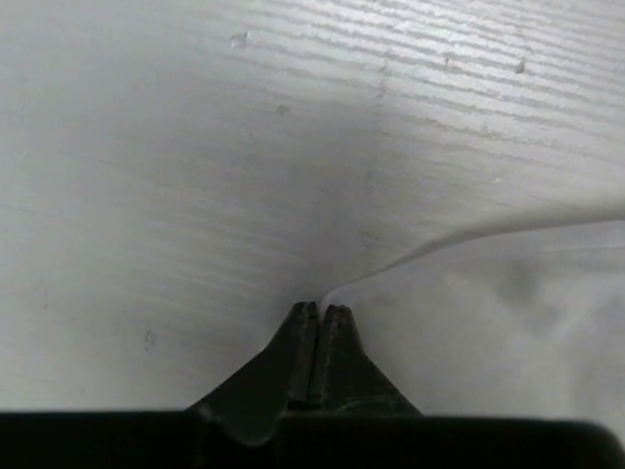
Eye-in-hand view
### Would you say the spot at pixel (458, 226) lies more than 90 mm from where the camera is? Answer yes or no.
Yes.

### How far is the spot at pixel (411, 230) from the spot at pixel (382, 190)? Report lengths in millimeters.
About 13 mm.

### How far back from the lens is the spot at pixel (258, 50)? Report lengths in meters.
About 0.135 m.

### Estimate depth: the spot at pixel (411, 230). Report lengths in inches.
About 5.6 in.

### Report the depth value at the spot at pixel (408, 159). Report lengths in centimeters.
About 13.8 cm.

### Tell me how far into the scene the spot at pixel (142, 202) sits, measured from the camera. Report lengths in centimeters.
About 14.5 cm.

